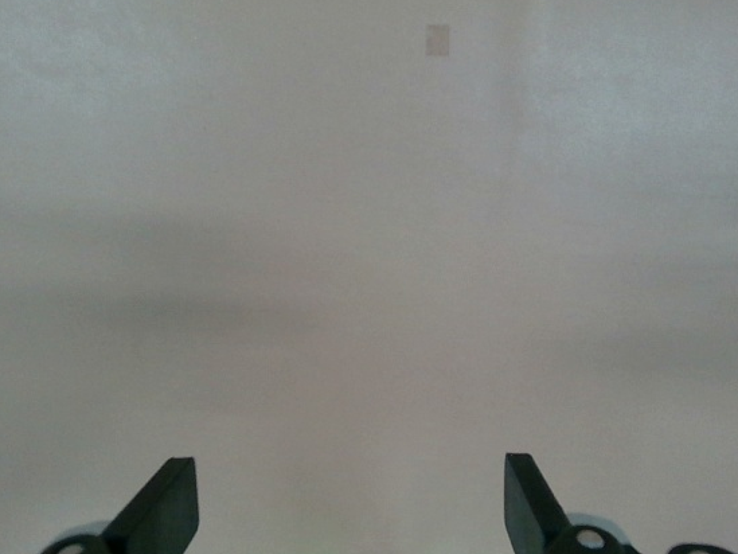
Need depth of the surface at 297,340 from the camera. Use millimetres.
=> Roughly 590 millimeters.
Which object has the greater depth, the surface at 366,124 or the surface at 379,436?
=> The surface at 379,436.
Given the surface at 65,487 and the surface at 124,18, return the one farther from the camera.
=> The surface at 65,487.
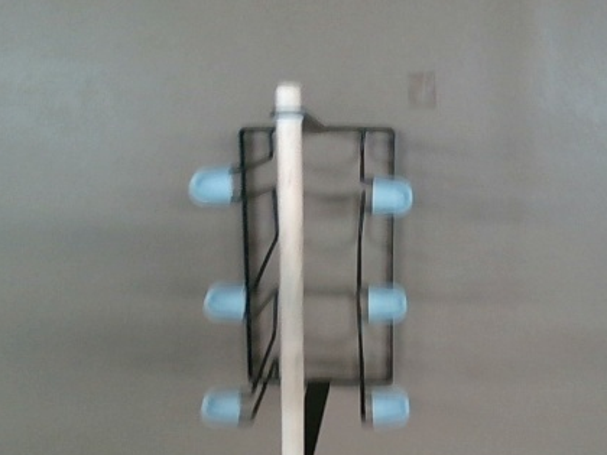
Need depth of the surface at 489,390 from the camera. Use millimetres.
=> Roughly 488 millimeters.
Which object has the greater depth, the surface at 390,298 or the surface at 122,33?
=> The surface at 122,33.
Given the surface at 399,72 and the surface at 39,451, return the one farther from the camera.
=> The surface at 39,451.
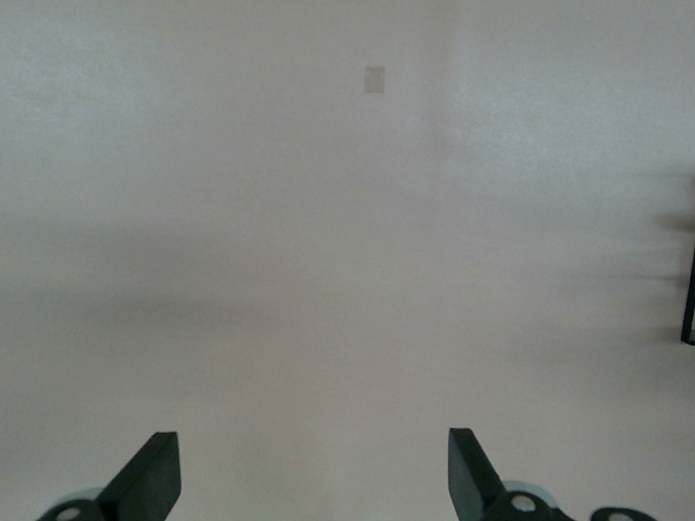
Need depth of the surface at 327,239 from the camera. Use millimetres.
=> Roughly 570 millimeters.
